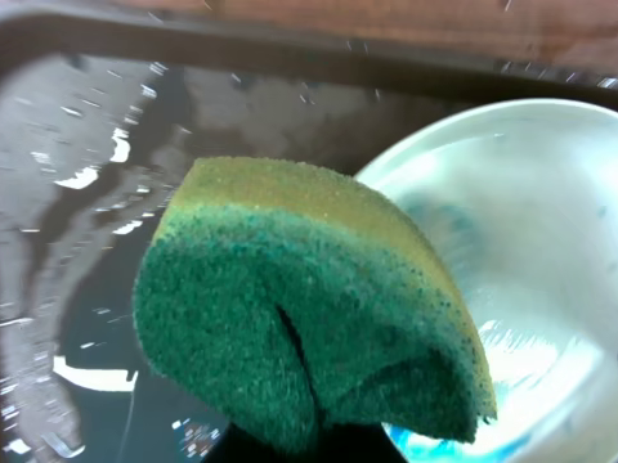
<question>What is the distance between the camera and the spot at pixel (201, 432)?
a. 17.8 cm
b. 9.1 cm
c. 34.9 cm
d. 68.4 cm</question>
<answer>a</answer>
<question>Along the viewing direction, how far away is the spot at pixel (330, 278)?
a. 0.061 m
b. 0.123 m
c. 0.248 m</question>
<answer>a</answer>
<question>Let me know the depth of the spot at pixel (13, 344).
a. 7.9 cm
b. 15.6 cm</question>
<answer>b</answer>
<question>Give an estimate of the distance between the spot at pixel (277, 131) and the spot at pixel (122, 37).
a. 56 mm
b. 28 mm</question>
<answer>a</answer>
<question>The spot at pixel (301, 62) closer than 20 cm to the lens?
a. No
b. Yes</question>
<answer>b</answer>
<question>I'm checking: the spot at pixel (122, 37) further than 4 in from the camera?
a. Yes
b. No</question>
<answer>a</answer>
